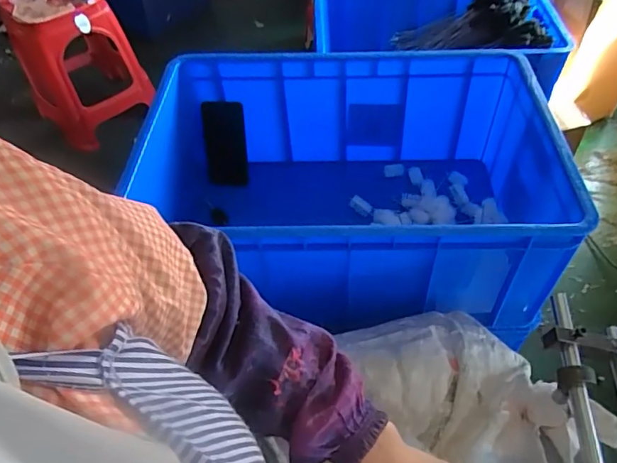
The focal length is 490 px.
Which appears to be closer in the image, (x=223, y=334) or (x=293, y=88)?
(x=223, y=334)

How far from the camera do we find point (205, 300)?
370 millimetres

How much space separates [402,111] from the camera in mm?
936

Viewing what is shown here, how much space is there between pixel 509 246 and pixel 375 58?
436 millimetres

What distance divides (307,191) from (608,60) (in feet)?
4.172

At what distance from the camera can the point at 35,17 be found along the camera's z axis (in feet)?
5.386

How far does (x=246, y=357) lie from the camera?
0.378m

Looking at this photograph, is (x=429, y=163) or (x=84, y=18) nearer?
(x=429, y=163)

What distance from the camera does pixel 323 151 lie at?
1.022m

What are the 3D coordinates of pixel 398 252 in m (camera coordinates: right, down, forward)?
(0.116, 0.027, 0.619)

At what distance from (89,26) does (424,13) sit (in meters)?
1.137

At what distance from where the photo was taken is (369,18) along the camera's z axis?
1563mm

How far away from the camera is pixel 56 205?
232 mm

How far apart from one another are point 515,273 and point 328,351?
340 millimetres

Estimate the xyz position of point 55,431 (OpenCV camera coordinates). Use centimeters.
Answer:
(-8.2, 6.5, 16.5)

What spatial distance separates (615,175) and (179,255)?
1.766m

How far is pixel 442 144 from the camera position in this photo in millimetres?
988

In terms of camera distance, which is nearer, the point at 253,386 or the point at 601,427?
the point at 253,386

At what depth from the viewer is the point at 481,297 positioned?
0.758 metres

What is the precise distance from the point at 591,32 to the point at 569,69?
0.384 ft

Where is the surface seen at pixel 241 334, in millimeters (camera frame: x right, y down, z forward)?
(-52, 81, 387)

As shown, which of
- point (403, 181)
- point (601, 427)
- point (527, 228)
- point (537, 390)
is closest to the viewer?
point (601, 427)

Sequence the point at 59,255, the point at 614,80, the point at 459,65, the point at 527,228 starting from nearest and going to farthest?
the point at 59,255 < the point at 527,228 < the point at 459,65 < the point at 614,80
